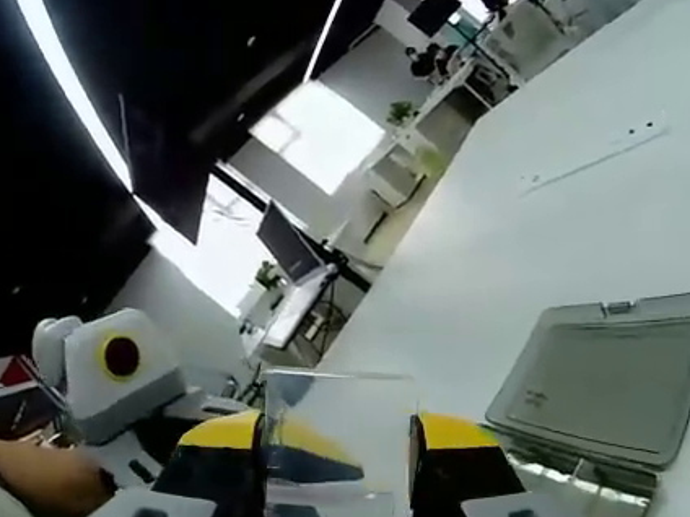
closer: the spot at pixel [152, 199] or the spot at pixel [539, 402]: spot at pixel [539, 402]
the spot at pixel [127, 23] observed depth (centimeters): 165.4
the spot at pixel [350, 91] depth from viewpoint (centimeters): 488.5
